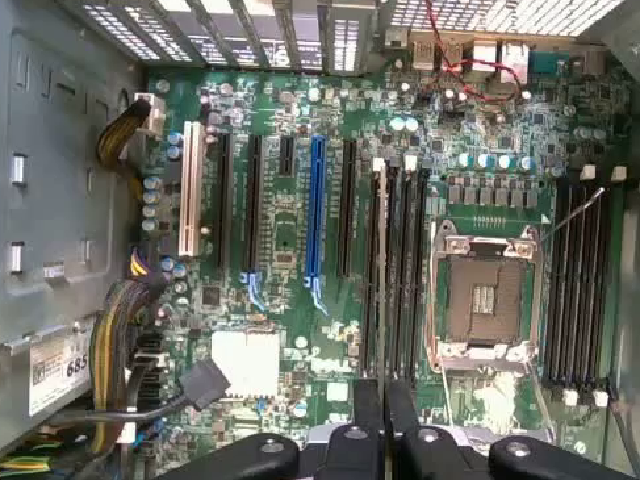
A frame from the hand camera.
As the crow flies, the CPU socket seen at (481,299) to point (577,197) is 0.09 m.
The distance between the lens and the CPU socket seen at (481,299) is 0.34 m.
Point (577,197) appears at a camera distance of 0.34 m.
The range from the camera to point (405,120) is 0.34 m.
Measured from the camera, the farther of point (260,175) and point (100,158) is point (260,175).
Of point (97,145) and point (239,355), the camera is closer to point (97,145).
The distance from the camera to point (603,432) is 0.34 m.
